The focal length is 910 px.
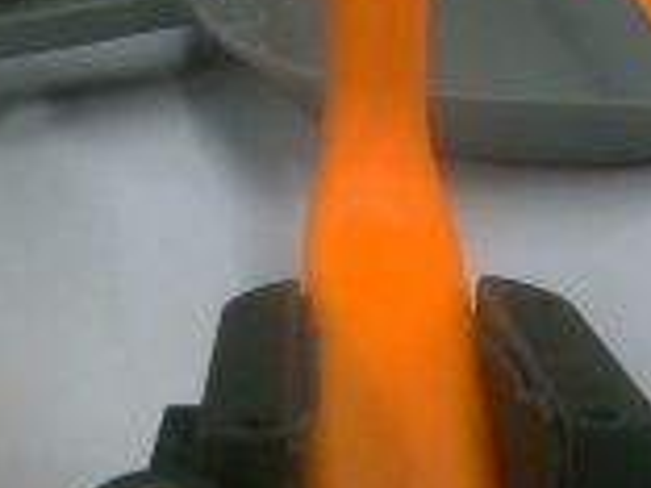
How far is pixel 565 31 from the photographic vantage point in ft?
0.938

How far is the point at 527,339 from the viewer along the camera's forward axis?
0.086m

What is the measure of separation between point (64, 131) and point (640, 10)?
0.181m

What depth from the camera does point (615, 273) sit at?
21.2 cm

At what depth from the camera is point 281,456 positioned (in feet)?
0.233

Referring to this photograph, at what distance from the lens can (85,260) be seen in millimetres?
238

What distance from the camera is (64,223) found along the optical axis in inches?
9.85

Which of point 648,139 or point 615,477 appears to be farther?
point 648,139

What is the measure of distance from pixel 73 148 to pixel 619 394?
230mm

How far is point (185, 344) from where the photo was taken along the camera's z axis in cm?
21.0

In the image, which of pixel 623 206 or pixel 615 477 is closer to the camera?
pixel 615 477

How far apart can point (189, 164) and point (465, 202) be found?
0.081 metres

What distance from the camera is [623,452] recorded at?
7.0 centimetres

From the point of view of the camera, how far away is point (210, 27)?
0.252m

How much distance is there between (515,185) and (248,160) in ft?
0.248

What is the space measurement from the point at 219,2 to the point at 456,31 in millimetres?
77

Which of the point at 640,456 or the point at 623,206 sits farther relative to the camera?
the point at 623,206

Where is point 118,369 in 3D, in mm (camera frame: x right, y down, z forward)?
(-48, 29, 207)

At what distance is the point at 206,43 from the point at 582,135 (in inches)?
5.54

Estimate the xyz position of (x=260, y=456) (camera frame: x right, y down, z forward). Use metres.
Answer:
(-0.005, 0.017, 0.071)

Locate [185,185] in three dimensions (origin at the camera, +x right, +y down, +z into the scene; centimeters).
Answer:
(-3.9, -1.6, 25.6)
